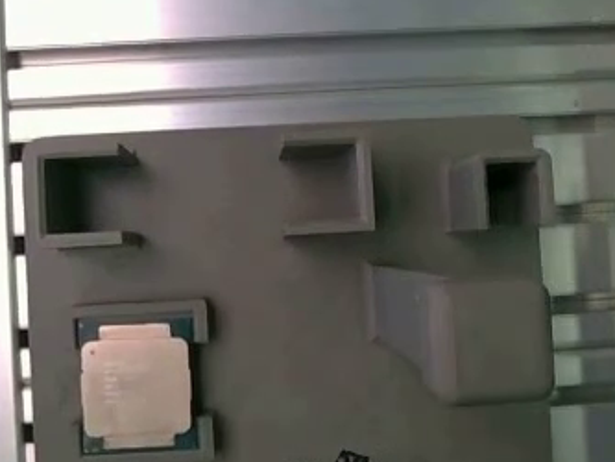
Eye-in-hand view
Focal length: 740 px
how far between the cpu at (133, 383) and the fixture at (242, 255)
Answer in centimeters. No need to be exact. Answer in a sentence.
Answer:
The 3D distance between the cpu at (133, 383) and the fixture at (242, 255) comes to 7 centimeters.
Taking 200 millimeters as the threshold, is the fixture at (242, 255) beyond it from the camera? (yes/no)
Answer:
Yes
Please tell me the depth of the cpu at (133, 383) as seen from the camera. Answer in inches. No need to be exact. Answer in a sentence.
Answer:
The z-distance from the camera to the cpu at (133, 383) is 11 inches.
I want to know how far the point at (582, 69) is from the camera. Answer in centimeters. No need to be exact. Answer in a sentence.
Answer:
From where the picture was taken, the point at (582, 69) is about 33 centimeters away.
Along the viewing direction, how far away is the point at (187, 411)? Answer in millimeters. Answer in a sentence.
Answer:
In camera coordinates, the point at (187, 411) has a depth of 292 millimeters.
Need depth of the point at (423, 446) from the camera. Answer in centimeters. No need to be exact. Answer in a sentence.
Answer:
The point at (423, 446) sits 31 centimeters from the camera.
